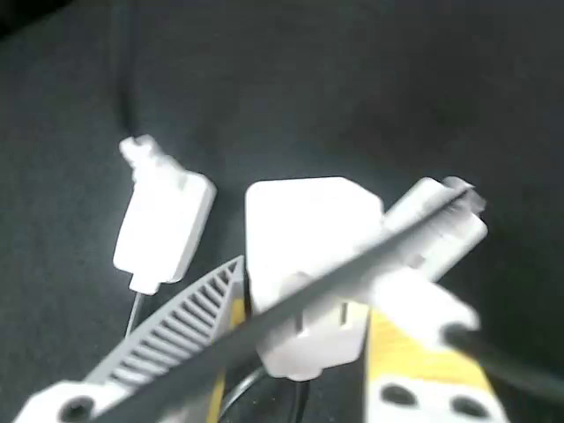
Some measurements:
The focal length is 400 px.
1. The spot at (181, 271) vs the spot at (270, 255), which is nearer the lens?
the spot at (270, 255)
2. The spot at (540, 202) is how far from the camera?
0.171 metres
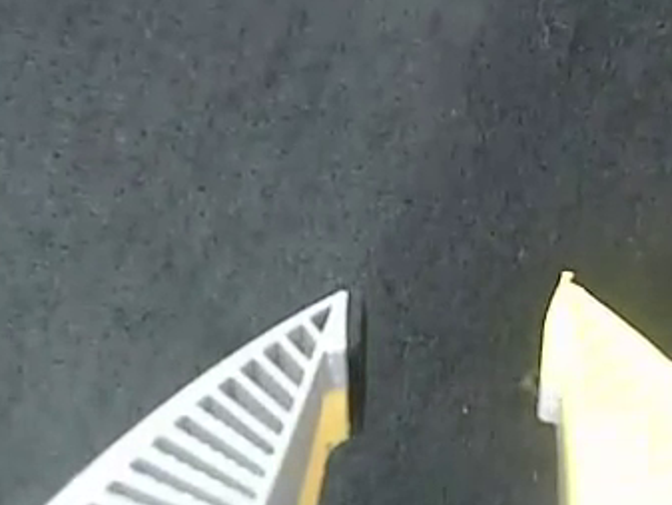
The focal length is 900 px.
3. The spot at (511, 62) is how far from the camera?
0.170 metres
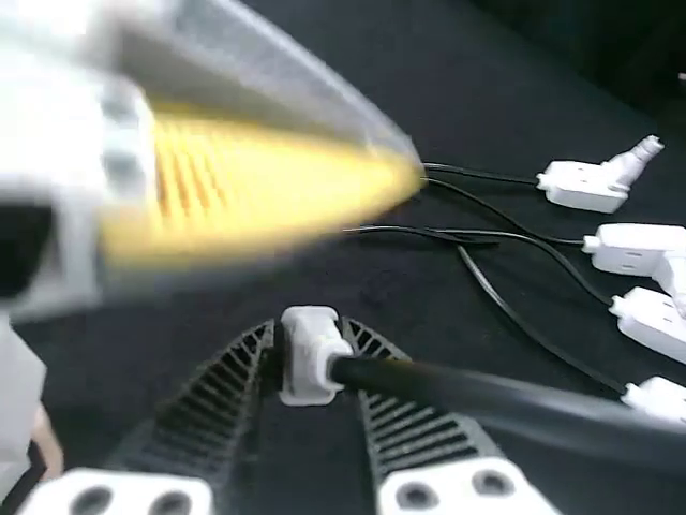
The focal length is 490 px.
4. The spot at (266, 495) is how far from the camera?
0.216 metres
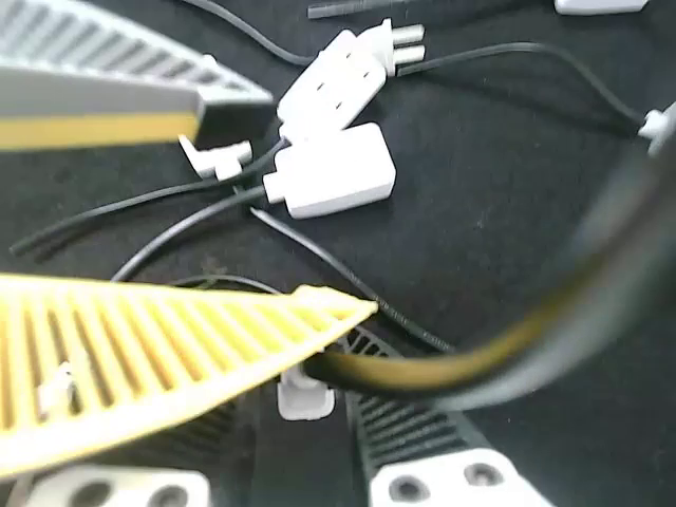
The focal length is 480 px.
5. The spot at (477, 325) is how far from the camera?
0.206 metres
